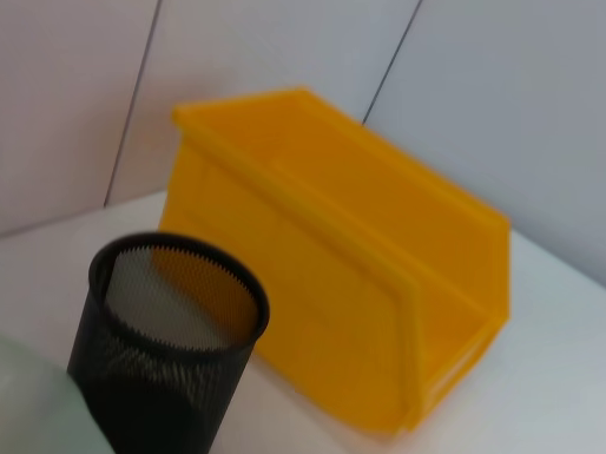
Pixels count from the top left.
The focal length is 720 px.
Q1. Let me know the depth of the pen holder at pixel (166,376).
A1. 30.1 cm

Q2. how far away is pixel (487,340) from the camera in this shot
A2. 48.0 cm

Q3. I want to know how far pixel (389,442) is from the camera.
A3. 44.2 cm

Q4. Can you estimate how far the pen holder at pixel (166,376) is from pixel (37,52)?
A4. 21.2 cm

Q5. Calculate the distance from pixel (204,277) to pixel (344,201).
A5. 18.1 cm

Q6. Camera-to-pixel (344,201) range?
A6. 52.1 cm

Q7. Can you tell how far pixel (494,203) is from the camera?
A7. 79.5 cm

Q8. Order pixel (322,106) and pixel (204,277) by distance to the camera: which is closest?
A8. pixel (204,277)

